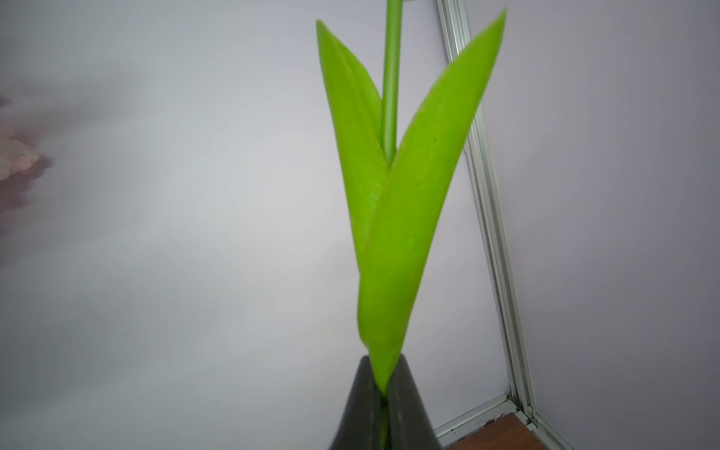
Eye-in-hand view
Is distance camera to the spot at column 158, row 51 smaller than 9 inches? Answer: no
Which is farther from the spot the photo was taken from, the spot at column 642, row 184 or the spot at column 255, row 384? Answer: the spot at column 255, row 384
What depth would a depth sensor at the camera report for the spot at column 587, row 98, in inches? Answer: 11.6 inches
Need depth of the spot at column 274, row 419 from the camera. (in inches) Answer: 17.5 inches
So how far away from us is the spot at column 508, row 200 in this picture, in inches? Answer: 18.0 inches
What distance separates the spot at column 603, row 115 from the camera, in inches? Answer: 11.2 inches
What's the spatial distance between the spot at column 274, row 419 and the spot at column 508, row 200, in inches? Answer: 21.7 inches
